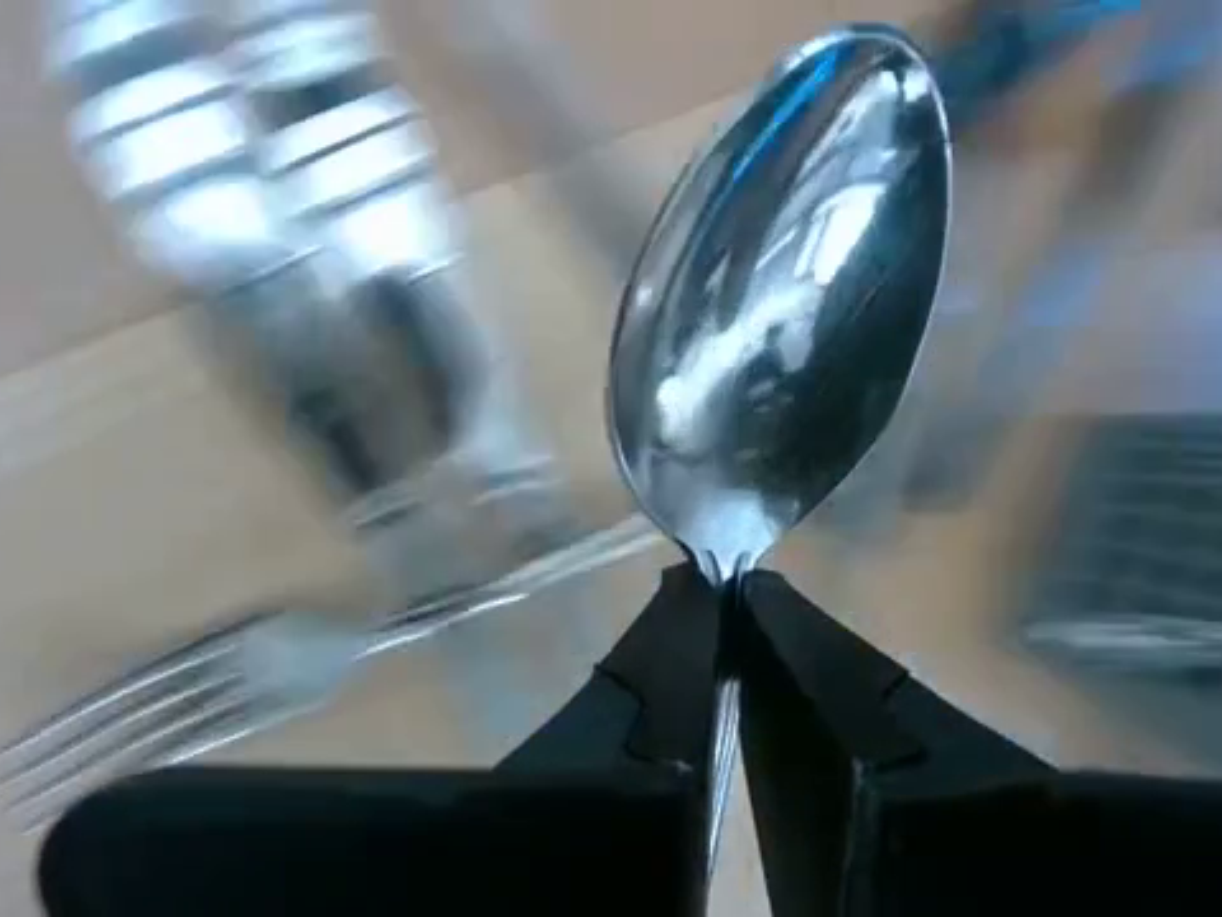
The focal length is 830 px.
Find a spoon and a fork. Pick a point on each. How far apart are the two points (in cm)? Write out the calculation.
Spoon: at (782, 284), depth ≈ 10.1 cm
Fork: at (258, 673), depth ≈ 15.5 cm
Gap in the image plane ≈ 10.7 cm
Depth gap = 15.5 - 10.1 = 5.4 cm
Total distance = √(gap in the image plane² + depth gap²) = √(10.7² + 5.4²) = 12.0 cm
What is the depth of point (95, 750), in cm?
14.2
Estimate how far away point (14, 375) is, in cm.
13.3
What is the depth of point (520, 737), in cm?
18.1
